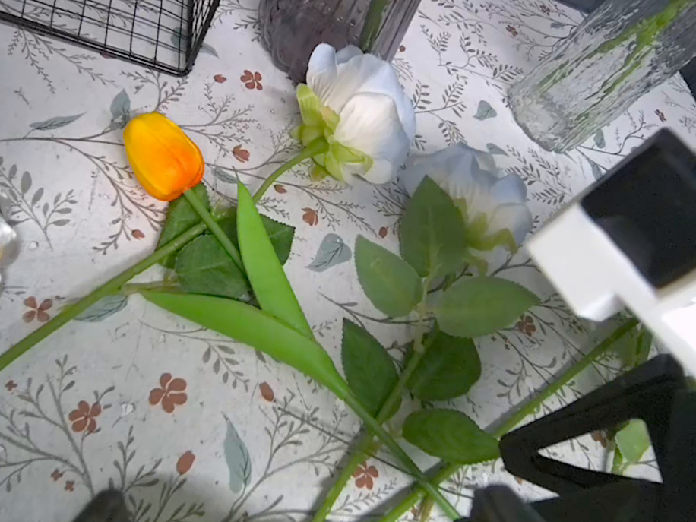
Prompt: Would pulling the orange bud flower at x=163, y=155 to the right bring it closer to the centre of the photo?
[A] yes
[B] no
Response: A

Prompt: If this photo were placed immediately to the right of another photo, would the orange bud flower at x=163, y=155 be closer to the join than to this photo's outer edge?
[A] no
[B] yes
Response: B

